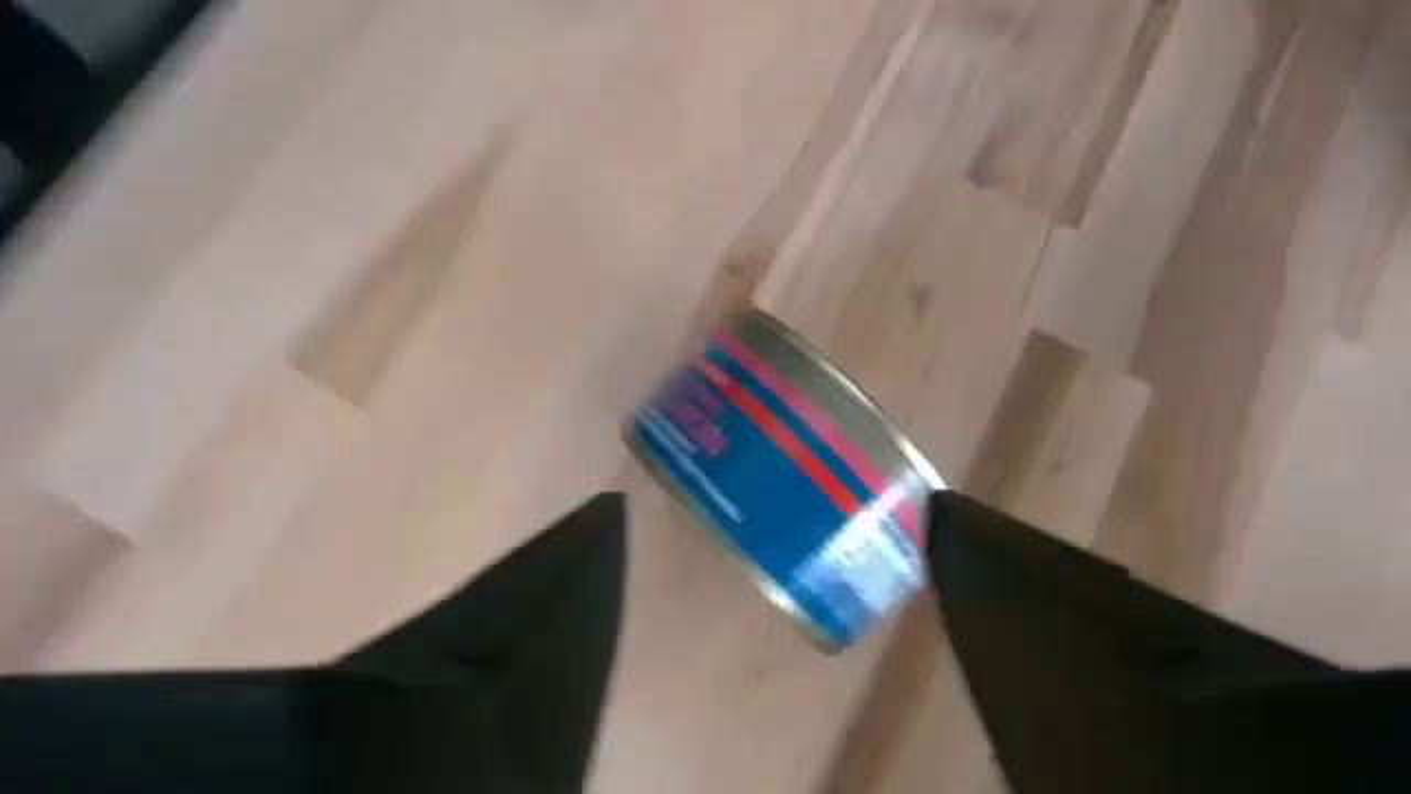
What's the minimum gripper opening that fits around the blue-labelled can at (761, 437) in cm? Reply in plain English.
It's about 4.4 cm across.
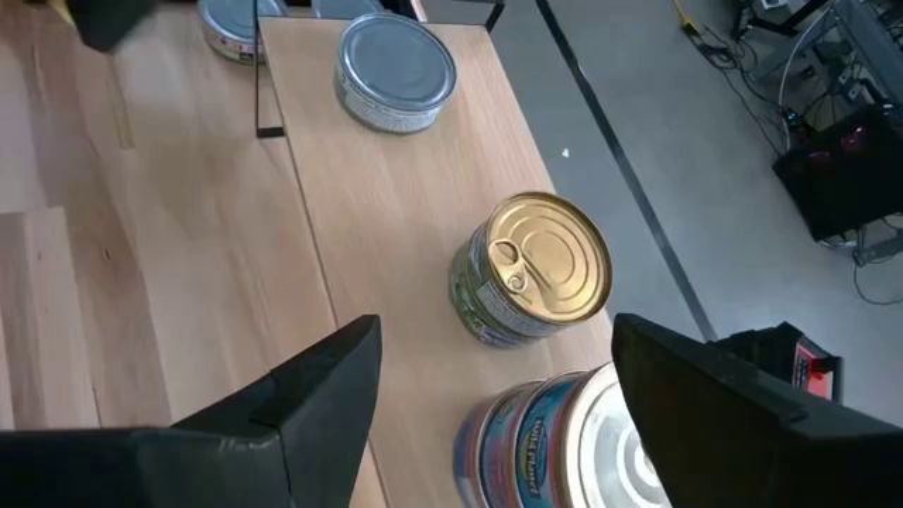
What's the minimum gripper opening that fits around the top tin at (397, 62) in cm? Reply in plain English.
It's about 8.2 cm across.
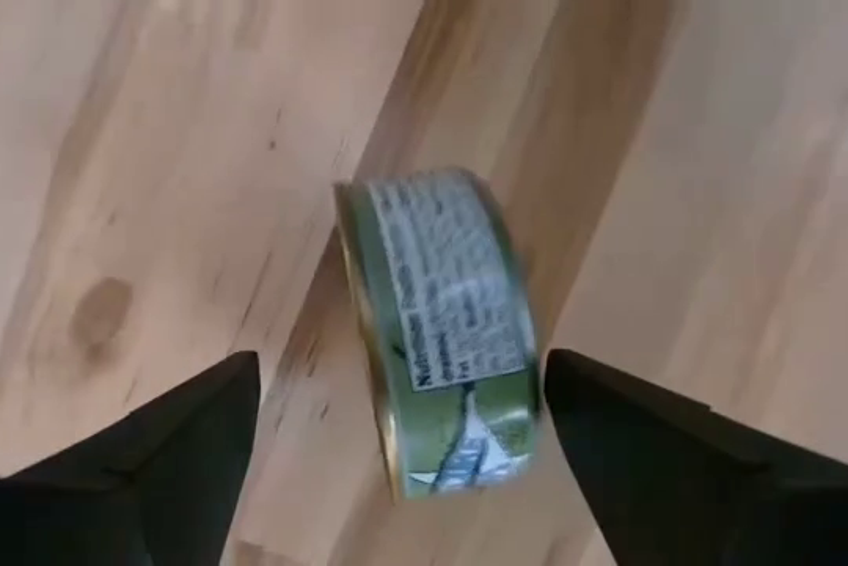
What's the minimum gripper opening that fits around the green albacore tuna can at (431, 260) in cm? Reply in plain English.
It's about 3.3 cm across.
